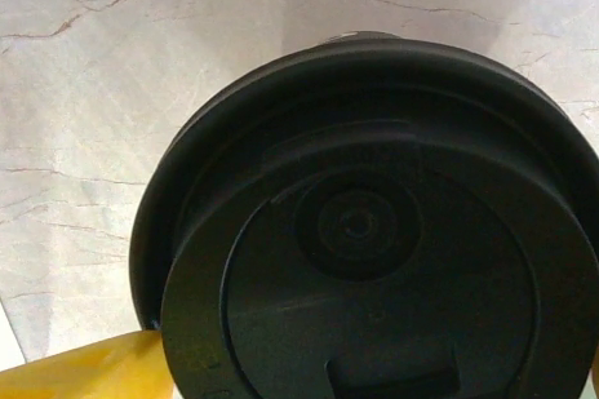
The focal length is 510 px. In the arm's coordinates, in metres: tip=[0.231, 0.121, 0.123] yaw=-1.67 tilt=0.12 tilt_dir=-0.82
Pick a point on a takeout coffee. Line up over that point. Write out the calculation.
Takeout coffee: at (380, 278)
Going straight down, the gripper lands at: (381, 355)
Error right in the picture ~ -0.001 m
Error up in the picture ~ 0.019 m
Picture right, in the arm's axes = (cos(yaw), sin(yaw)) = (cos(-1.67), sin(-1.67)) = (-0.099, -0.995)
Picture up, in the arm's axes = (-sin(yaw), cos(yaw)) = (0.995, -0.099)
Move = error right * picture right + error up * picture up = -0.001 * (-0.099, -0.995) + 0.019 * (0.995, -0.099) = (0.019, -0.001) m
Goal = tip + move = (0.231, 0.121) + (0.019, -0.001) = (0.250, 0.120) m
Length of the move = sqrt(0.019**2 + (-0.001)**2) = 0.019 m
Lined up before the move (within 0.02 m)? 0.019 < 0.02, so yes
